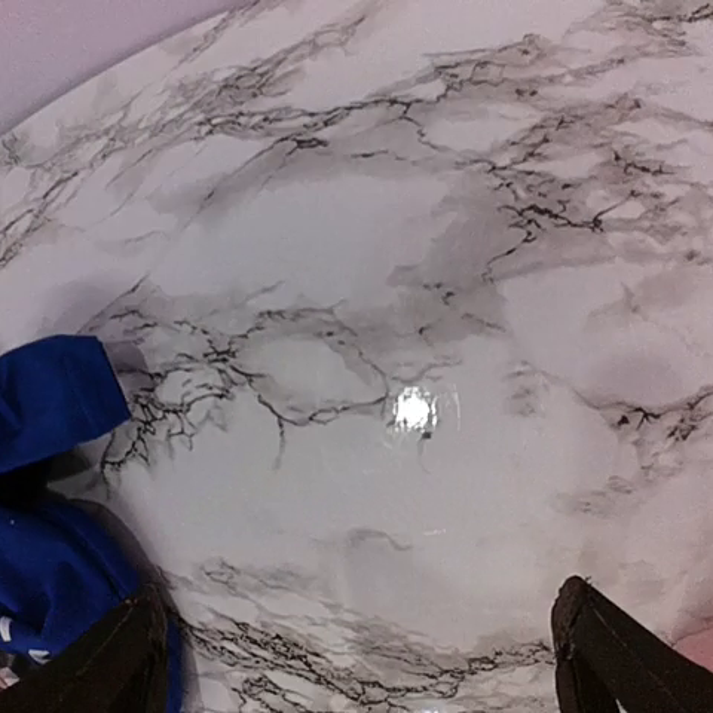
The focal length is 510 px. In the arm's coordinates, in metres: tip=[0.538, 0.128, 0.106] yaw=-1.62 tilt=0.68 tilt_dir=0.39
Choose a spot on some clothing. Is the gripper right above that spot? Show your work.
Clothing: pixel (21, 568)
Where the gripper would land: (428, 547)
Offset right in the image: about -0.160 m
Offset up in the image: about -0.021 m
Image right, in the arm's axes = (cos(yaw), sin(yaw)) = (cos(-1.62), sin(-1.62)) = (-0.049, -0.999)
Image up, in the arm's axes = (-sin(yaw), cos(yaw)) = (0.999, -0.049)
Move = offset right * image right + offset up * image up = -0.160 * (-0.049, -0.999) + (-0.021) * (0.999, -0.049) = (-0.013, 0.161) m
Target = tip + move = (0.538, 0.128) + (-0.013, 0.161) = (0.525, 0.289) m
Length of the move = sqrt((-0.013)^2 + 0.161^2) = 0.162 m
Lined up (within 0.02 m)? 0.162 >= 0.02, so no
